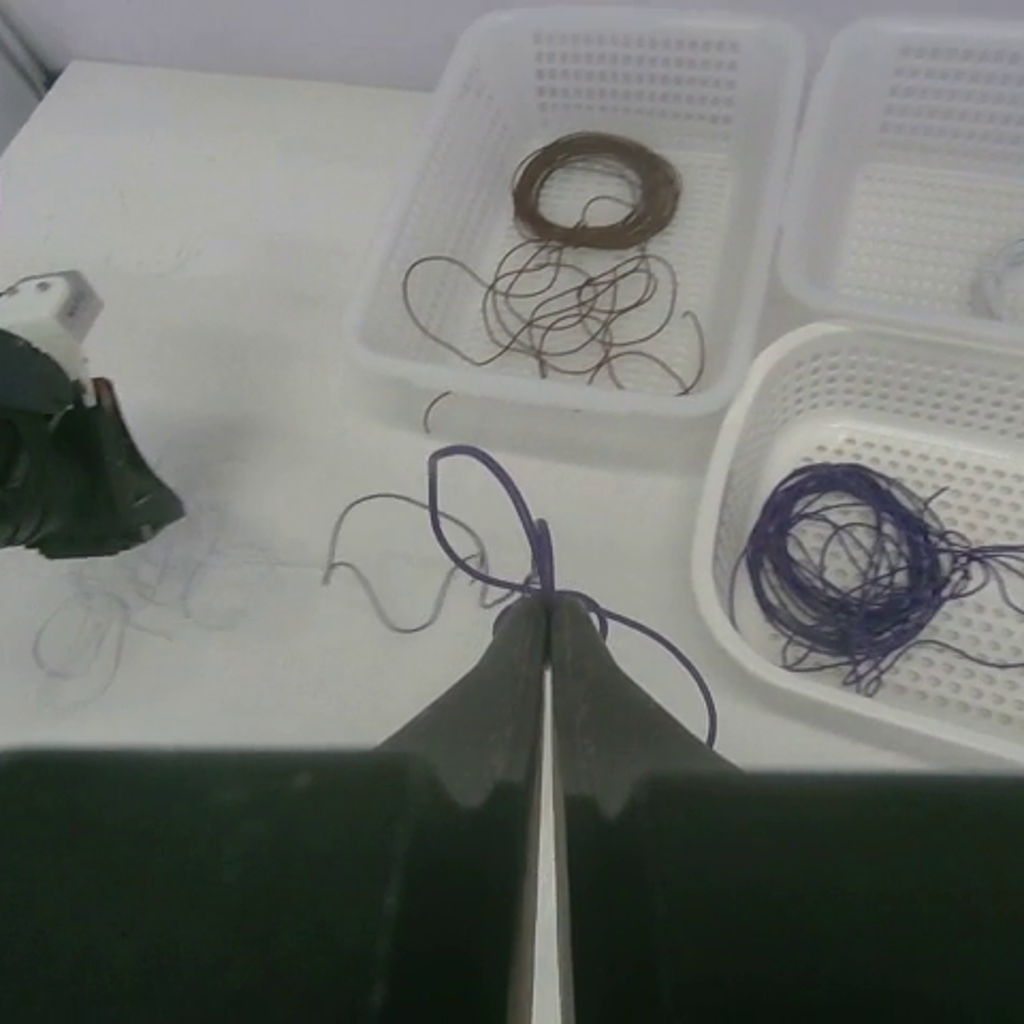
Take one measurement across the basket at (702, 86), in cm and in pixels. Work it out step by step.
Real size ≈ 26.3 cm
Edges: (411, 175), (775, 232)
Apparent size = √((775 - 411)² + (232 - 175)²) = 368 px
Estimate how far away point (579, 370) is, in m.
0.621
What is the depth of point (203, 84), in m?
0.840
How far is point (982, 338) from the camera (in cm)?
48.6
